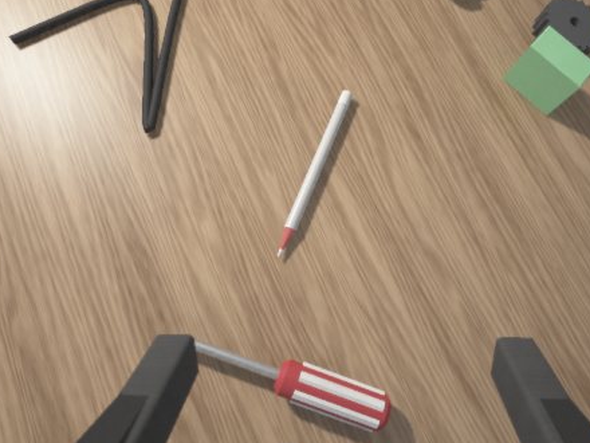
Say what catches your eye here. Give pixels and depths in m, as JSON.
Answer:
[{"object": "block", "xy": [550, 71], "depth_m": 0.260}, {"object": "screwdriver", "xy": [315, 388], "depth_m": 0.213}, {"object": "gear", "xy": [571, 23], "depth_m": 0.297}, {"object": "pen", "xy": [315, 169], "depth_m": 0.258}]

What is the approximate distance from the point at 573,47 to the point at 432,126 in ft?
0.348

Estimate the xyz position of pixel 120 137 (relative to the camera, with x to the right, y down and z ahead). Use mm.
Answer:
(-101, -50, 264)

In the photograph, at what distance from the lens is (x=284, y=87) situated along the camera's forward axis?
280 millimetres

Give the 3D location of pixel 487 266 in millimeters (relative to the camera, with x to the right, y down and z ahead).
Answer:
(120, 28, 254)

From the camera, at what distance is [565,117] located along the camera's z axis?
0.288m

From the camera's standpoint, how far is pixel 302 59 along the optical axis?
28.7 cm

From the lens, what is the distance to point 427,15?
0.305 metres

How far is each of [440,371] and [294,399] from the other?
0.085 metres

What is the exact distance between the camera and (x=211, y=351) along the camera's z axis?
8.73 inches

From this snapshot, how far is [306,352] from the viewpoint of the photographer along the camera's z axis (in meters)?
0.236

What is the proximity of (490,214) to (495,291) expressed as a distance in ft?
0.164

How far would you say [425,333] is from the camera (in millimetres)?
241

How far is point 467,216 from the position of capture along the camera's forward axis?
0.263m
